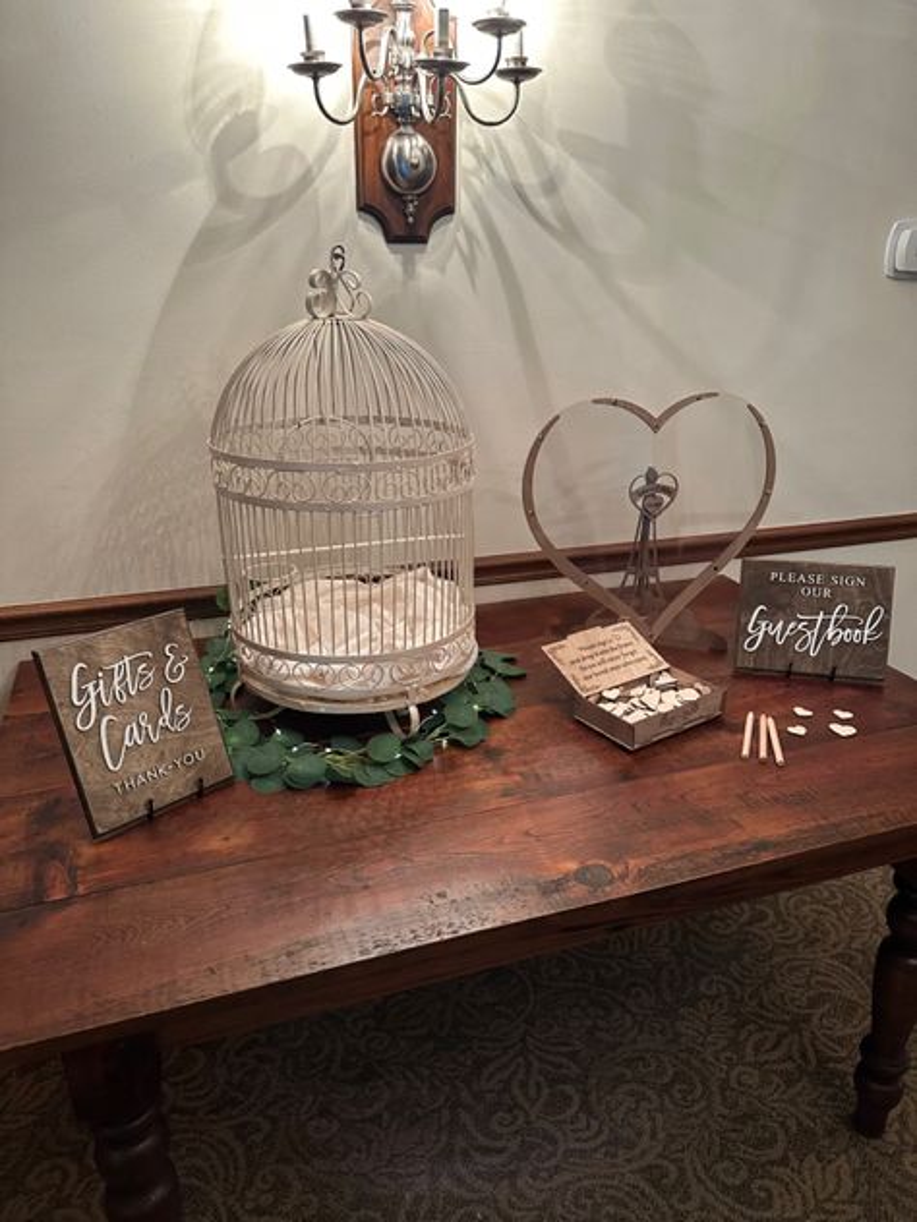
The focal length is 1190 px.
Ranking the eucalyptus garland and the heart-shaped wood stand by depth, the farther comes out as the heart-shaped wood stand.
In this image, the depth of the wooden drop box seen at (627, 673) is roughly 1.50 metres.
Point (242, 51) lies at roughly 1.47 metres from the camera.
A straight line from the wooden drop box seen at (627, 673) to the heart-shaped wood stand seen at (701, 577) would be 0.24 metres long.
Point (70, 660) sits 1.22 metres from the camera.
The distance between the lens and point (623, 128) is 1.66 metres.
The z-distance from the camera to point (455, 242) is 1.64 metres.
